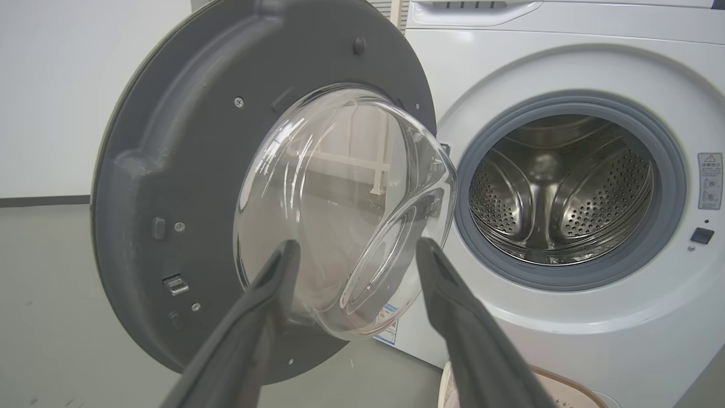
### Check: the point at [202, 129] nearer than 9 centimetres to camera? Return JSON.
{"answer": false}

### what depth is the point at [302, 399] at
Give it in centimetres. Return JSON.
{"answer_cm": 60.7}

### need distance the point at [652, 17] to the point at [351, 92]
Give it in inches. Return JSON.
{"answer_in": 16.3}

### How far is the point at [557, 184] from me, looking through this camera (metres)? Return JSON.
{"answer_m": 0.799}

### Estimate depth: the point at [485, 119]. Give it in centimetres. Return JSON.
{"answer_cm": 51.3}

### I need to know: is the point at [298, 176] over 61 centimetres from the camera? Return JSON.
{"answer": false}

